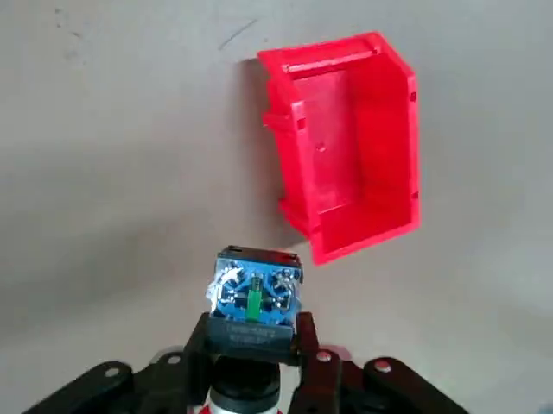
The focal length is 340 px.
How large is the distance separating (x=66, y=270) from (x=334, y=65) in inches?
11.48

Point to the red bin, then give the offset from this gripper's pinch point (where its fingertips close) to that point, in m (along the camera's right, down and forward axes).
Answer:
(352, 142), offset (0.086, -0.123, 0.190)

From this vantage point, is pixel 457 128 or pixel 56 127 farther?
pixel 457 128

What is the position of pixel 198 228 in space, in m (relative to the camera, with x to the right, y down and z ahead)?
(-0.076, 0.019, 0.321)

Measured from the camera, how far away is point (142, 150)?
28.3 centimetres

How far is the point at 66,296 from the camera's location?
298 millimetres

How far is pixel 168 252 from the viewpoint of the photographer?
1.044 ft

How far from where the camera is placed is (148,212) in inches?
11.82

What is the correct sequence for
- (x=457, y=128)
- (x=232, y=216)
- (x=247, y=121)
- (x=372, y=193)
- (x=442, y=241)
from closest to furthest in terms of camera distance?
(x=247, y=121) < (x=232, y=216) < (x=372, y=193) < (x=457, y=128) < (x=442, y=241)

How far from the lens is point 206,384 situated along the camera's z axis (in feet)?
0.39

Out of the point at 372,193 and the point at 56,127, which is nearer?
the point at 56,127

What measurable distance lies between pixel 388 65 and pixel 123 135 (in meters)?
0.23

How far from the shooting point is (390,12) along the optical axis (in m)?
0.32

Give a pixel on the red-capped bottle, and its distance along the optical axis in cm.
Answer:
[255, 302], 12.5 cm

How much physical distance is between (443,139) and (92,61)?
1.193ft

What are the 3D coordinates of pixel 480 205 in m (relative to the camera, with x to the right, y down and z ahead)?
(0.272, -0.004, 0.446)

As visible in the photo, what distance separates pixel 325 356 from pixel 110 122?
25.0 cm

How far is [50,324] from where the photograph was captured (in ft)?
0.99

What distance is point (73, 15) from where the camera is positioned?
24.0 cm
